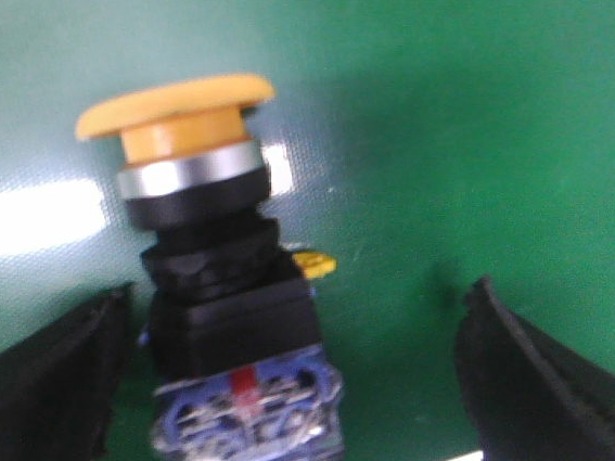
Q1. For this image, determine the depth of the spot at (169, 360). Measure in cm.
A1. 10.7 centimeters, roughly.

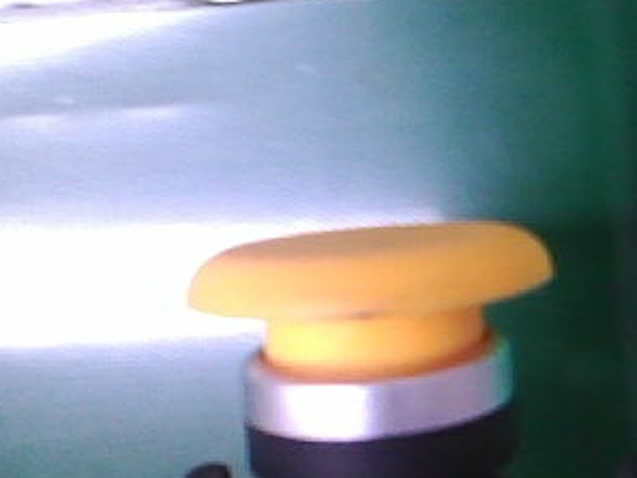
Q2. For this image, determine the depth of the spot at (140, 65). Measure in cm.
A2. 20.2 centimeters, roughly.

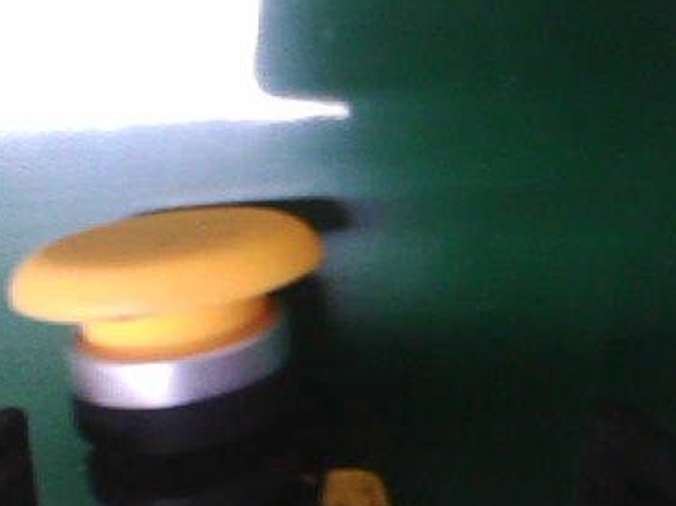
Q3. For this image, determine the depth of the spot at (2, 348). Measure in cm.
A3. 14.4 centimeters, roughly.

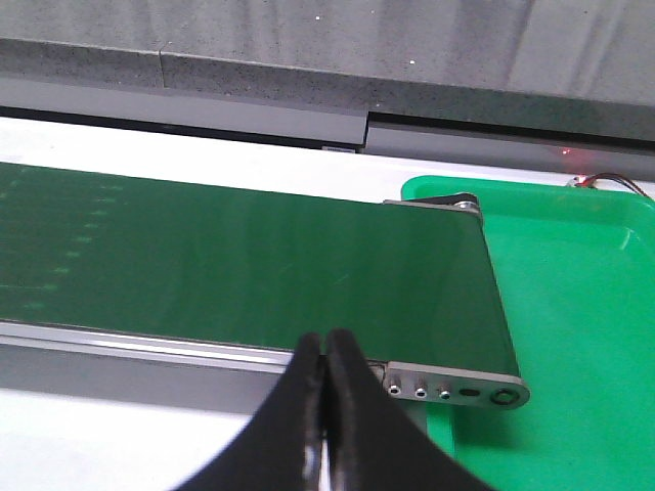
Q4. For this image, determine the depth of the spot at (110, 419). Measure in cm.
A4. 31.6 centimeters, roughly.

